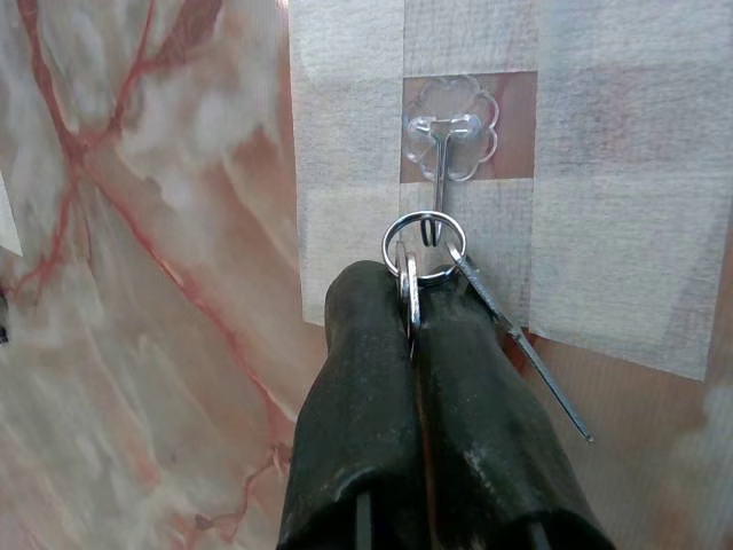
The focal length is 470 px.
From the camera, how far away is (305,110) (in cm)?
12.2

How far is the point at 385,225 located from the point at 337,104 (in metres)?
0.033

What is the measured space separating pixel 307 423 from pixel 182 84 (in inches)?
4.89

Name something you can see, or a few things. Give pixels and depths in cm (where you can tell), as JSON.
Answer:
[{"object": "clear plastic hook", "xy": [450, 124]}, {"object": "thin key", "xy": [527, 350], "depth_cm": 10.4}, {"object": "metal key ring", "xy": [423, 245]}]

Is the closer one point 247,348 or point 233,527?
point 247,348

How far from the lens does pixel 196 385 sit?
184 millimetres

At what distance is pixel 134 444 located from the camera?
226 mm

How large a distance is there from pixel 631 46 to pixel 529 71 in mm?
18

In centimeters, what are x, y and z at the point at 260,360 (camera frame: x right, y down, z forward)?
(-3.7, 2.9, 15.9)

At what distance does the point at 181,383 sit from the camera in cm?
18.9

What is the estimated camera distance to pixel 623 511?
105 mm

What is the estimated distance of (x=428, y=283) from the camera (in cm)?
10.0

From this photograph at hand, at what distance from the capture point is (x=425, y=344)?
0.252 feet

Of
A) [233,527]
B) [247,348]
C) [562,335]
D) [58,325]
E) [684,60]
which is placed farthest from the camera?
[58,325]

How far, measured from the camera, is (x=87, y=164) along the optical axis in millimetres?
186

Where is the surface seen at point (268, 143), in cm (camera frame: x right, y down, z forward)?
(-2.9, -3.7, 13.2)

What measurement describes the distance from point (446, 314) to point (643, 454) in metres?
0.056
